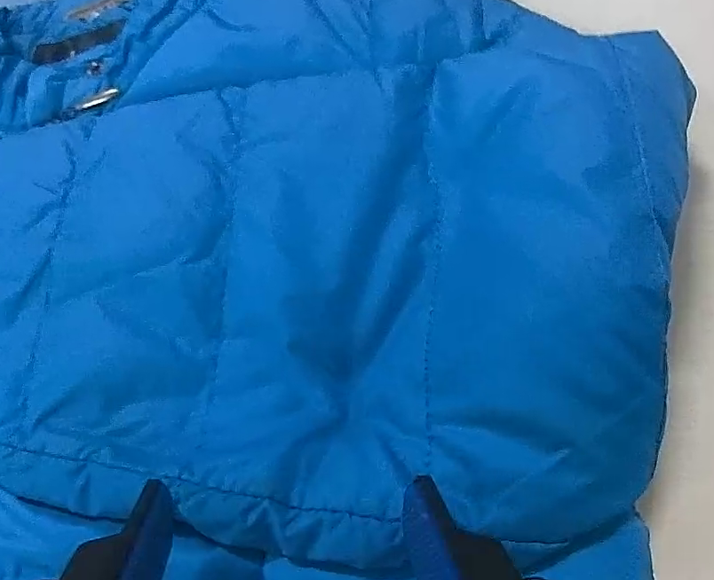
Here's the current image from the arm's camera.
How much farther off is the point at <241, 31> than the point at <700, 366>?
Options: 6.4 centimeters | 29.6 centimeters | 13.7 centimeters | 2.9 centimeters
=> 6.4 centimeters
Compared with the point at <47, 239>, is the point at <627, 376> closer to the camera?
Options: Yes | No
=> Yes
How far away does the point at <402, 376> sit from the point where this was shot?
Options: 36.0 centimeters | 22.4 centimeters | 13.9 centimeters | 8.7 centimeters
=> 13.9 centimeters
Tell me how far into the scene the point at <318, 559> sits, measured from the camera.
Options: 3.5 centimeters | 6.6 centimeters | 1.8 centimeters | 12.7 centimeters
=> 12.7 centimeters
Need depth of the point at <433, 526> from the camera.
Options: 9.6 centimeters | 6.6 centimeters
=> 9.6 centimeters
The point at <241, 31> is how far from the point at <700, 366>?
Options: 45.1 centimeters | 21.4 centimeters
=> 21.4 centimeters
